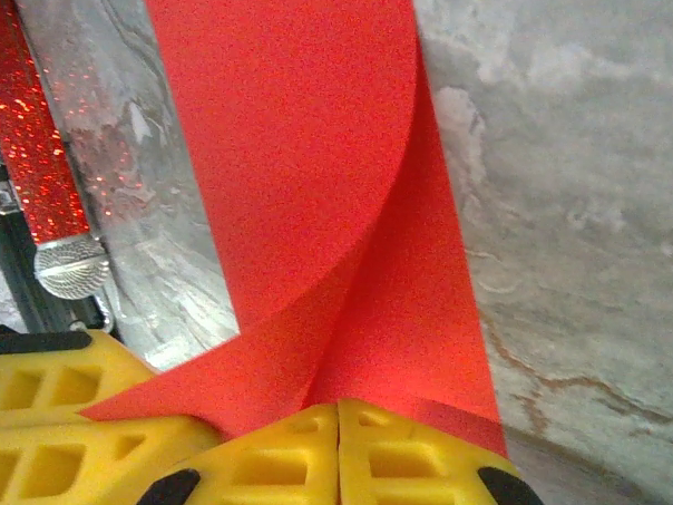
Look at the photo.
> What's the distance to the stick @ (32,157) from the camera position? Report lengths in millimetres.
314
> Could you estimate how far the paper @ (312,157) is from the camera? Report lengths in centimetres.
10.4
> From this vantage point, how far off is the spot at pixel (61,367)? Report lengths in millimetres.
104
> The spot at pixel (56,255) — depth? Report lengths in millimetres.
316
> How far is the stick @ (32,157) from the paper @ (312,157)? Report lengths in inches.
12.0
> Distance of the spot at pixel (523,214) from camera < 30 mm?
No.
